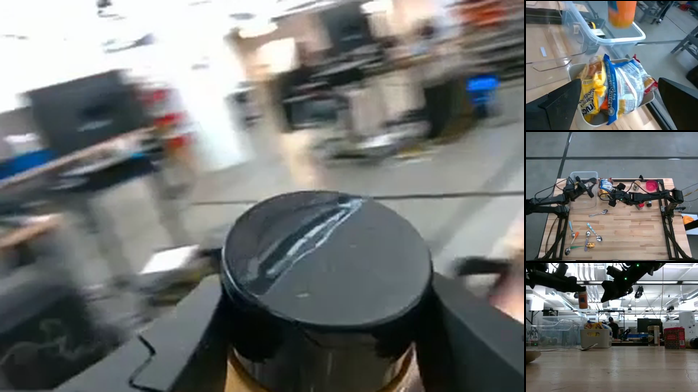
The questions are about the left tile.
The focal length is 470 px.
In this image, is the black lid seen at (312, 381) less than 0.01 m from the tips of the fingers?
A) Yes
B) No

B

